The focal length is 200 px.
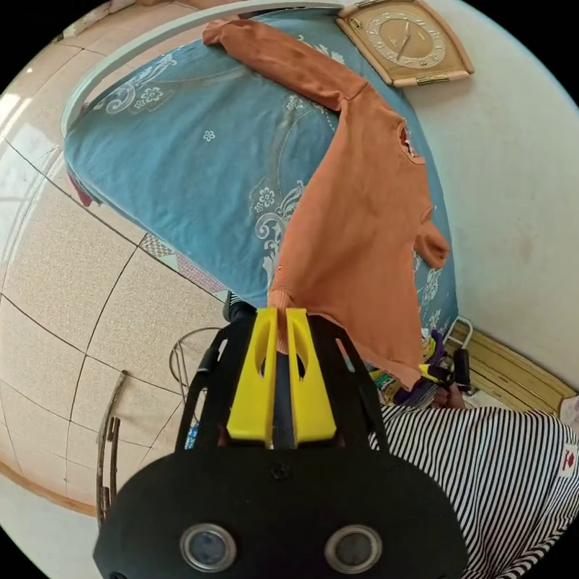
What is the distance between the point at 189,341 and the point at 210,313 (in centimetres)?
21.8

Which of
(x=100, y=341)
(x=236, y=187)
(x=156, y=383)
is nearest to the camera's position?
(x=236, y=187)

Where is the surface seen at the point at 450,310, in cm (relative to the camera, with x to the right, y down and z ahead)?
(146.6, 13.7, 150.8)

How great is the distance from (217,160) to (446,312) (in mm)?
1918

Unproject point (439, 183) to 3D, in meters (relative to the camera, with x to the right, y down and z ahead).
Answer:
(0.808, -0.601, 0.853)

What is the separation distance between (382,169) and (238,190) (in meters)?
0.511

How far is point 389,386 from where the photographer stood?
90.7cm

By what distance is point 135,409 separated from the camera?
0.999m

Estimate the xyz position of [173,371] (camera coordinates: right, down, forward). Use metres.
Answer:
(-0.731, 0.497, 1.079)

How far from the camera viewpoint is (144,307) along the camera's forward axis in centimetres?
89.6

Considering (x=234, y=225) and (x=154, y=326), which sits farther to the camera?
(x=154, y=326)

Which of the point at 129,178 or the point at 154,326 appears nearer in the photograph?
the point at 129,178

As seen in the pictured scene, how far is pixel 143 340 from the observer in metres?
0.936

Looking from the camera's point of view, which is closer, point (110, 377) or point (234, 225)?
point (234, 225)

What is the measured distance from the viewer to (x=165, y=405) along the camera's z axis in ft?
3.651

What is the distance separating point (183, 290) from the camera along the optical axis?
3.239ft

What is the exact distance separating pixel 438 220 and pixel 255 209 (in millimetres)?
1057

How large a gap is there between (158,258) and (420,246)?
4.124 ft

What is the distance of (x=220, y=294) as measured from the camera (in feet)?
3.604

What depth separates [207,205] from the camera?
39.4 centimetres

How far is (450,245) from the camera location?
1.124 meters

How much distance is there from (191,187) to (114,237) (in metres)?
0.721

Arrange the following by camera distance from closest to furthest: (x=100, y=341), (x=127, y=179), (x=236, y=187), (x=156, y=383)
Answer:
1. (x=127, y=179)
2. (x=236, y=187)
3. (x=100, y=341)
4. (x=156, y=383)
